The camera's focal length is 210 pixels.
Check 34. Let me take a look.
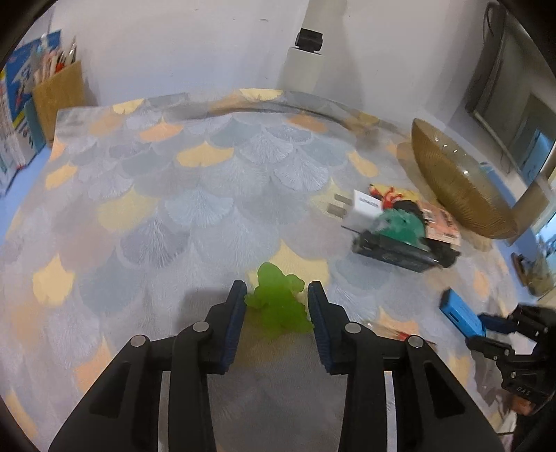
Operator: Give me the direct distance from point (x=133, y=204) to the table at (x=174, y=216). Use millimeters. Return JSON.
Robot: {"answer_mm": 41}
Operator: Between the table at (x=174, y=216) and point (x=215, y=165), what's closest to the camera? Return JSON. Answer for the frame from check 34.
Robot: {"answer": "table at (x=174, y=216)"}
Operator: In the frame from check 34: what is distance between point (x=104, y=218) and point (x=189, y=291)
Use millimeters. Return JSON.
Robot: {"answer_mm": 99}
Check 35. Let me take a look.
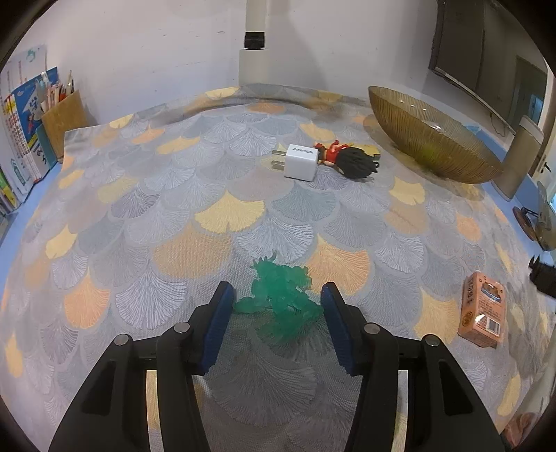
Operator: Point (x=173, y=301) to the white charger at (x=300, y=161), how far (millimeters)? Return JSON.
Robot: {"answer_mm": 154}
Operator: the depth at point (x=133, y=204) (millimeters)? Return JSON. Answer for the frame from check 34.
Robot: {"answer_mm": 147}
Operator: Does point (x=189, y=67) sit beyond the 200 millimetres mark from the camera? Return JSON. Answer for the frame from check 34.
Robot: {"answer": true}
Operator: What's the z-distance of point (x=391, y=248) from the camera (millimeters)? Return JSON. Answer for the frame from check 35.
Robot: {"answer_mm": 156}
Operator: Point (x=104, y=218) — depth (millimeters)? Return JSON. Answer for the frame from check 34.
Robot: {"answer_mm": 132}
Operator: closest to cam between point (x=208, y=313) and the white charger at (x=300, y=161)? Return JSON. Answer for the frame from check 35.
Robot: {"answer": "point (x=208, y=313)"}
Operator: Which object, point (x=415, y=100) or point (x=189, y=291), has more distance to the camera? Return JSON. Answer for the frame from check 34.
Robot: {"answer": "point (x=415, y=100)"}
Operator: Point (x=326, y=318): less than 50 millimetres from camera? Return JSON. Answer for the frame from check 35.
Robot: {"answer": false}
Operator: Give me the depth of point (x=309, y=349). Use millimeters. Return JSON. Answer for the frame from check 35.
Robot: {"answer_mm": 107}
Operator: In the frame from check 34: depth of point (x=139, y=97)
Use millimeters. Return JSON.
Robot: {"answer_mm": 253}
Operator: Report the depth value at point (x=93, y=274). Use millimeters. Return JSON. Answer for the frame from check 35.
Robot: {"answer_mm": 122}
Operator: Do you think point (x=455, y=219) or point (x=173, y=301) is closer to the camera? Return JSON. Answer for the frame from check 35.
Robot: {"answer": "point (x=173, y=301)"}
